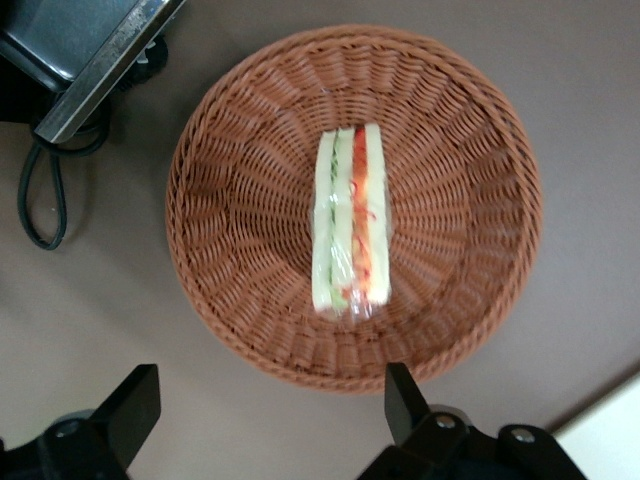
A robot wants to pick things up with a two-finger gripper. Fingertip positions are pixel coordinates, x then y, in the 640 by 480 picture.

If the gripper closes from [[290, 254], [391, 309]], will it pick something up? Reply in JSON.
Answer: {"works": true}

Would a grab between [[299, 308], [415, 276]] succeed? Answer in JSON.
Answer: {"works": true}

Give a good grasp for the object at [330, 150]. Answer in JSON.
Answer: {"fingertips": [[303, 265], [399, 265]]}

